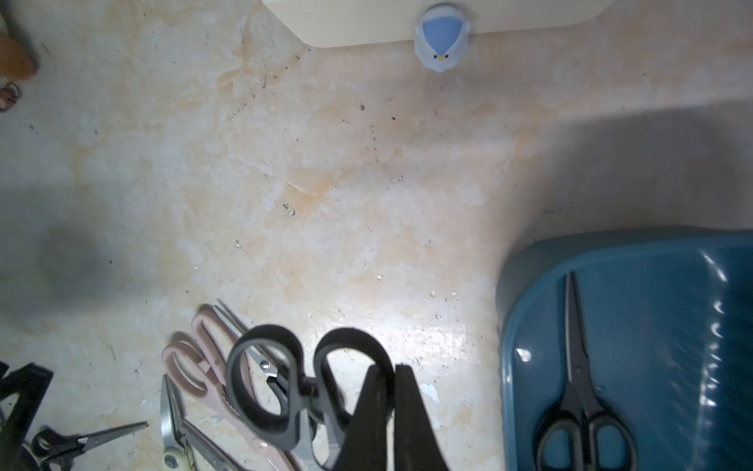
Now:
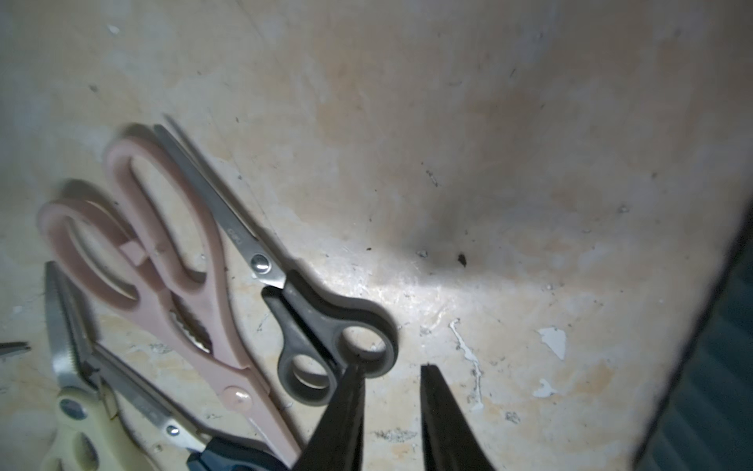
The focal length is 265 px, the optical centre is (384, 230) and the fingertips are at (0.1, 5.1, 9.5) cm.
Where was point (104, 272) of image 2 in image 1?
[189, 377]
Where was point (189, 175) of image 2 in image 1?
[228, 325]
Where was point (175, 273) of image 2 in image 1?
[224, 374]
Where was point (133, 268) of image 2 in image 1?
[203, 374]
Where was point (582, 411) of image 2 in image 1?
[463, 436]
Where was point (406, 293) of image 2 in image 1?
[342, 372]
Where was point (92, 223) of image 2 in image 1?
[185, 354]
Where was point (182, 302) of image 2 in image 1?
[228, 389]
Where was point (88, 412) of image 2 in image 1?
[179, 463]
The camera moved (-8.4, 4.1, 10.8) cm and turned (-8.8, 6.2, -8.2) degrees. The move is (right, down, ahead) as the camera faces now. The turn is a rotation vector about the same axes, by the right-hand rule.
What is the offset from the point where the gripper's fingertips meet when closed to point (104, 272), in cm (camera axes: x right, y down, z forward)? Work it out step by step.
Match in image 1: (189, 377)
Lens distortion: small, but non-square pixels can throw off triangulation
Depth: about 13.1 cm
Right of the camera: about -14.0 cm
Down from the camera: about 2.0 cm
Offset = (right, down, depth) - fingertips = (-14.0, 2.0, 13.1) - (0.1, 5.1, 9.5) = (-14.1, -3.1, 3.6) cm
Between the fingers? no
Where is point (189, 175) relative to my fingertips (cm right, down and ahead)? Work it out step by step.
Match in image 1: (228, 325)
Lens distortion: small, but non-square pixels can throw off triangulation
Depth: about 11.0 cm
Right of the camera = (x - centre x) * depth / focal length = (189 - 384) * 11.0 / 265 = -8.1 cm
Down from the camera = (y - centre y) * depth / focal length = (175 - 230) * 11.0 / 265 = -2.3 cm
Offset = (right, down, depth) - fingertips = (-8.1, -2.3, 11.0) - (0.1, 5.1, 9.5) = (-8.2, -7.4, 1.5) cm
Between the fingers? no
